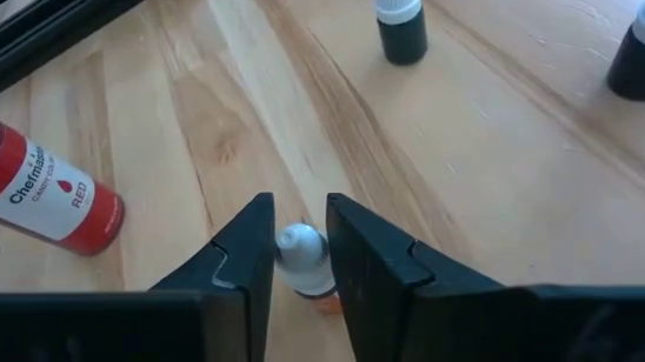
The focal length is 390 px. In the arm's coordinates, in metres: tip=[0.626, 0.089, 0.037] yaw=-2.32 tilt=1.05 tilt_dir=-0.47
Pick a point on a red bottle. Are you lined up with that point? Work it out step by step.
Red bottle: pixel (14, 179)
Where the gripper would land if it went straight down: (347, 258)
Gap right in the picture: about -0.104 m
Gap up in the picture: about 0.025 m
Picture right, in the arm's axes = (cos(yaw), sin(yaw)) = (cos(-2.32), sin(-2.32)) = (-0.681, -0.732)
Picture up, in the arm's axes = (-sin(yaw), cos(yaw)) = (0.732, -0.681)
Move = gap right * picture right + gap up * picture up = -0.104 * (-0.681, -0.732) + 0.025 * (0.732, -0.681) = (0.089, 0.059) m
Goal = tip + move = (0.626, 0.089) + (0.089, 0.059) = (0.715, 0.148) m
Length of the move = sqrt(0.089^2 + 0.059^2) = 0.107 m
Lined up (within 0.02 m)? 0.107 >= 0.02, so no
